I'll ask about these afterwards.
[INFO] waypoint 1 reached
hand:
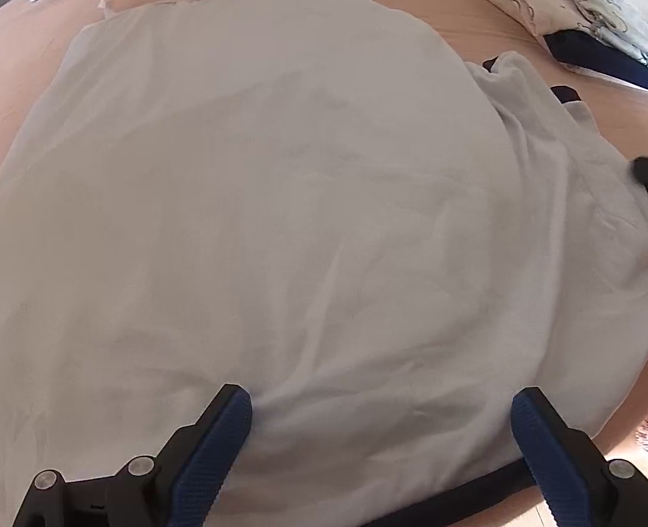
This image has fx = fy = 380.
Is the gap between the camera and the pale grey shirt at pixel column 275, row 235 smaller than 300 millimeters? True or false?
True.

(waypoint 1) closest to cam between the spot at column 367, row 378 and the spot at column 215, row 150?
The spot at column 367, row 378.

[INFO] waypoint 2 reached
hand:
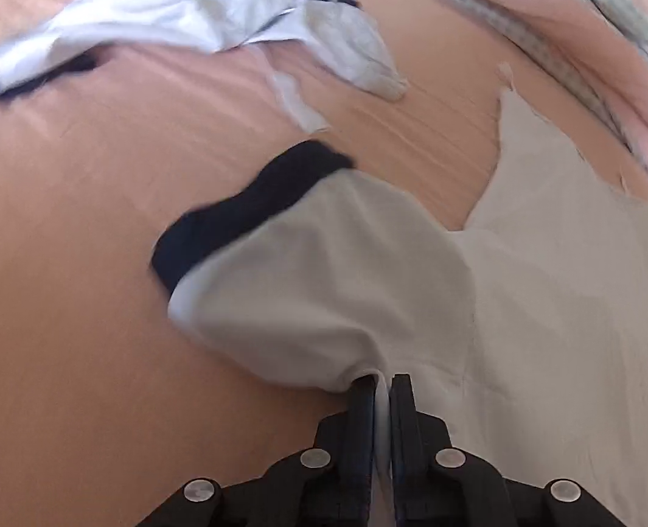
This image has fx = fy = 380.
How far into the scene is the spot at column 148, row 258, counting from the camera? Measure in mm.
146 millimeters.

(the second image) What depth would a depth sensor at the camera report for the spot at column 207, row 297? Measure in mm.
127 millimeters.

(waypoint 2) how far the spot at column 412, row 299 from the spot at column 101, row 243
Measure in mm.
137 millimeters.

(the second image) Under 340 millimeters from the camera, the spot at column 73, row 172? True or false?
True.

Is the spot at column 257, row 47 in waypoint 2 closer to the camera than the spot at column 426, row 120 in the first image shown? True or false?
False.

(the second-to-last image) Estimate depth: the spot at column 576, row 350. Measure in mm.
124 millimeters.

